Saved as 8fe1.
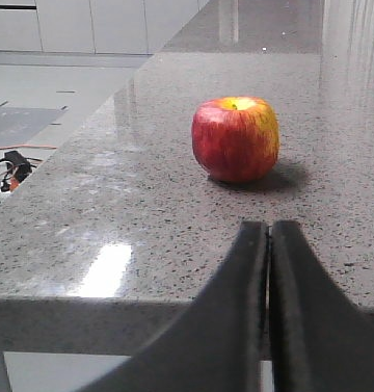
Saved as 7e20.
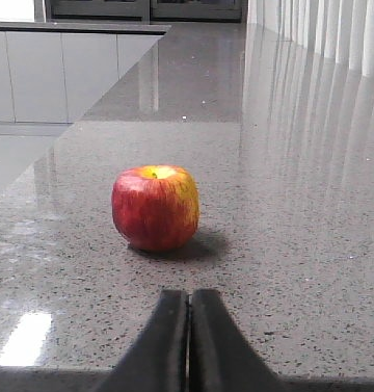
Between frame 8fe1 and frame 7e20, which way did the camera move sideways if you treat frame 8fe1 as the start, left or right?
right
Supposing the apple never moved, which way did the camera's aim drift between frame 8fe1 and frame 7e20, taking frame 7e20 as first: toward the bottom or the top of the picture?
the bottom
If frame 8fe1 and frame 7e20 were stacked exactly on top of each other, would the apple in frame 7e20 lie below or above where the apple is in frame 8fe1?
below
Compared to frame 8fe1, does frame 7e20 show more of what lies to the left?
no
